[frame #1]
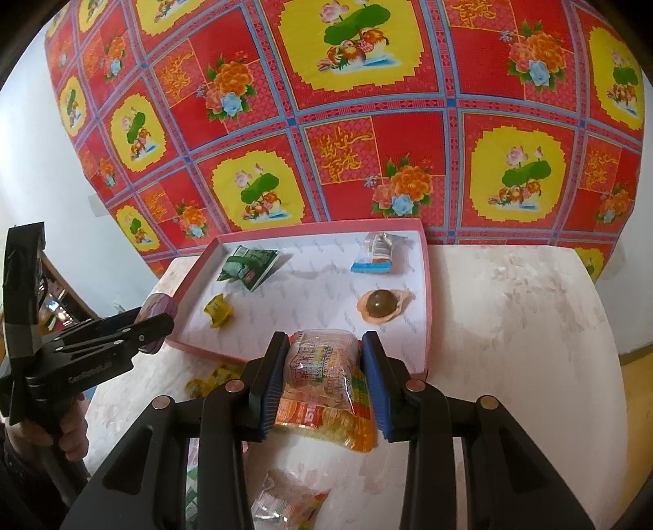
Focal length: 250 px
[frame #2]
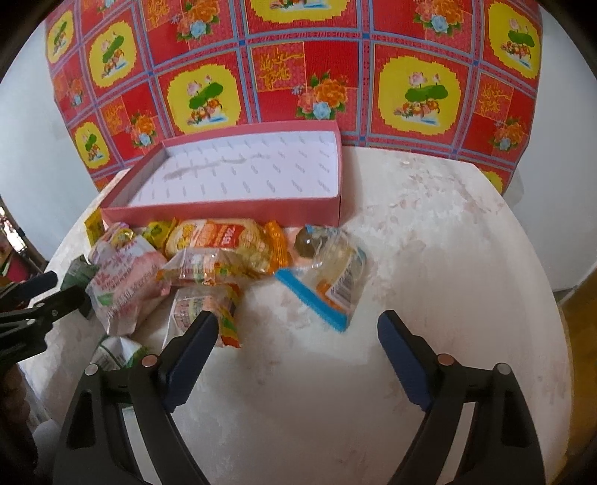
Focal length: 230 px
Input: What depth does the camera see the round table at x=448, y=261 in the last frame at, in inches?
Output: 6.0
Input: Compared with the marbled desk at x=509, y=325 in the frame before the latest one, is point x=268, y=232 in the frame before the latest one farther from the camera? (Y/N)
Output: Y
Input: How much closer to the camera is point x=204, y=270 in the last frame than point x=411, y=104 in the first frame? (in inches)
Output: 1.4
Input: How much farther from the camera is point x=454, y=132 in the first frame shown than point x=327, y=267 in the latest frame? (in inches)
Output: 1.9
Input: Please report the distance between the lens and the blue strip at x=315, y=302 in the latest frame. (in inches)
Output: 5.1
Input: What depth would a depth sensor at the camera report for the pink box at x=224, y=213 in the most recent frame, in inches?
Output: 7.0
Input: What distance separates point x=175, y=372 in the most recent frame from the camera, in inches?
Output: 2.4
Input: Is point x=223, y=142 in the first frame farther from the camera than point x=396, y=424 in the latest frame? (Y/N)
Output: Y
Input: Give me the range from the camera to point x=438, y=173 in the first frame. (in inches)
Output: 8.5
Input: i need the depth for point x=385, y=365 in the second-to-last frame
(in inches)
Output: 3.4
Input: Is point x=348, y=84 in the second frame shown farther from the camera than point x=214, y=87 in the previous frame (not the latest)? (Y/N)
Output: Y
